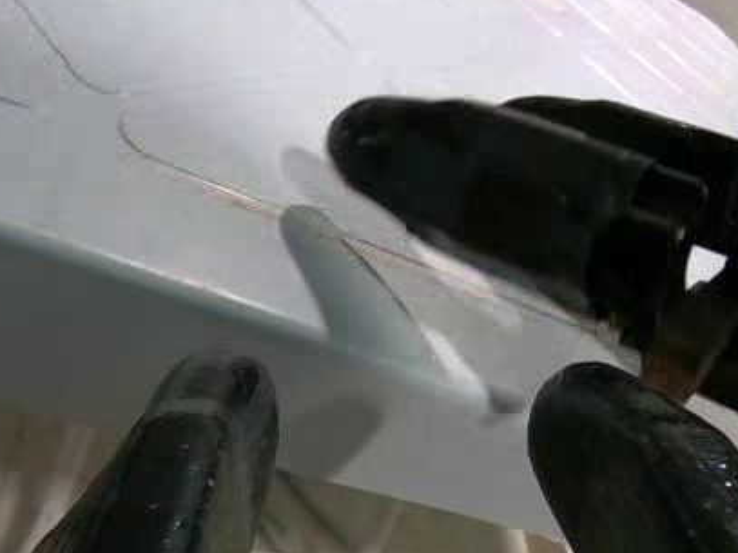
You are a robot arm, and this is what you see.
Distance of the surface at (223, 38) relative to the surface at (383, 439)? Roughly is fine. Answer: The distance is about 12 centimetres.
Distance of the surface at (550, 466) relative to the surface at (495, 417)? Roughly is fine. Answer: The distance is about 5 centimetres.
Distance of the surface at (686, 537) relative to the surface at (263, 240)? Roughly is fine. Answer: The distance is about 10 centimetres.
how much deeper in the frame is the surface at (383, 439) than the surface at (686, 537)
Roughly is fine. Answer: I'd say 9 centimetres.
